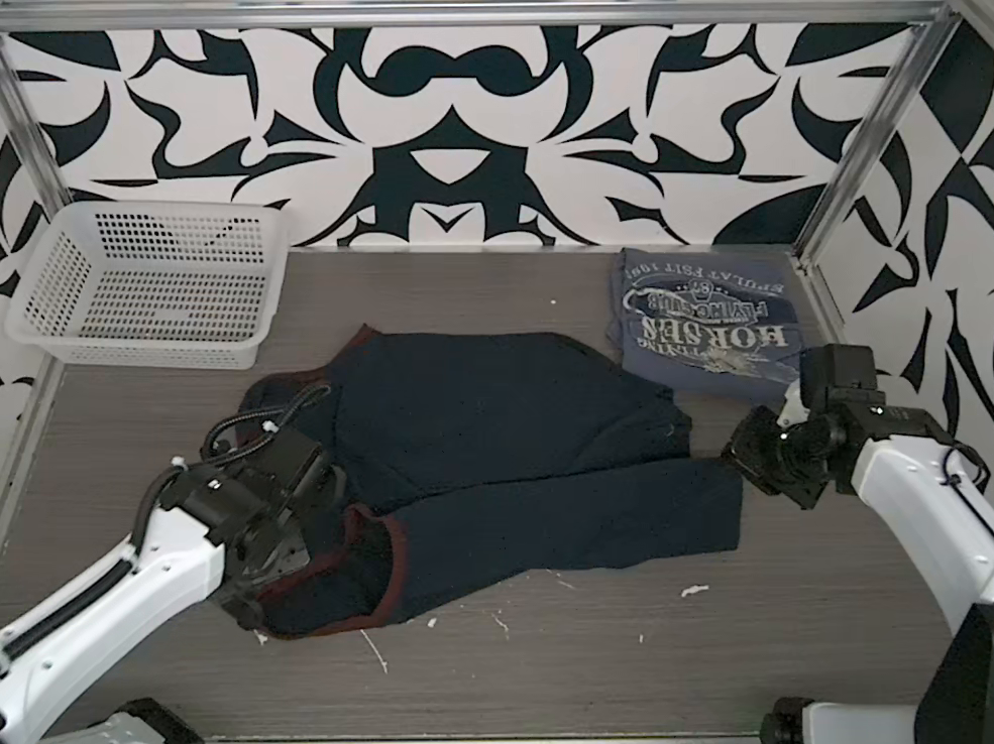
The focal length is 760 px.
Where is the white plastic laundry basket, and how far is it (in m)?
(128, 281), 1.188 m
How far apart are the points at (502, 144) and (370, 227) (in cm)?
25.6
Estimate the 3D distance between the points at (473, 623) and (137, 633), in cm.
45.9
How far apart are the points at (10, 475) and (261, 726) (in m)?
0.51
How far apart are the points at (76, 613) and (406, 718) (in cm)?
45.0
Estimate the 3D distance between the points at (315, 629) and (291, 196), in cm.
65.4
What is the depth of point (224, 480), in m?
0.59
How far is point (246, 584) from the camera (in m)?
0.73
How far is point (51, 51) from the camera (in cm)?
101.4
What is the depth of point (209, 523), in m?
0.57
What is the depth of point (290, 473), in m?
0.65
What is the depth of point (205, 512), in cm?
57.4
